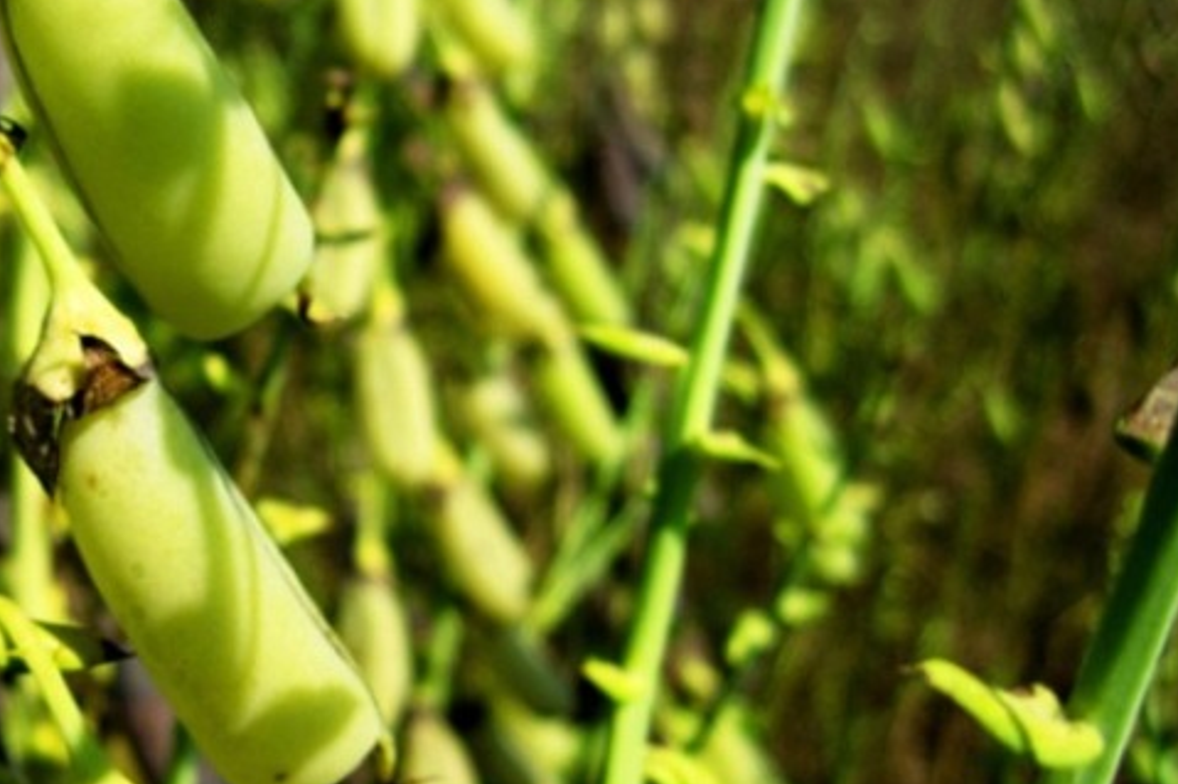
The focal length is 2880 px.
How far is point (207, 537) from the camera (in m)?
0.179
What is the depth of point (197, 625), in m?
0.180
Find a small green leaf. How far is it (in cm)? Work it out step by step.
Position in the image: (1016, 716)
Opposite edges: (918, 664), (1095, 755)
Apparent size = √((1095 - 918)² + (755 - 664)²) = 199 px
Physical size ≈ 1.1 cm
Distance = focal length · physical size / apparent size = 2880 · 1.1 / 199 = 15.9 cm
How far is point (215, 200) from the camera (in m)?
0.179
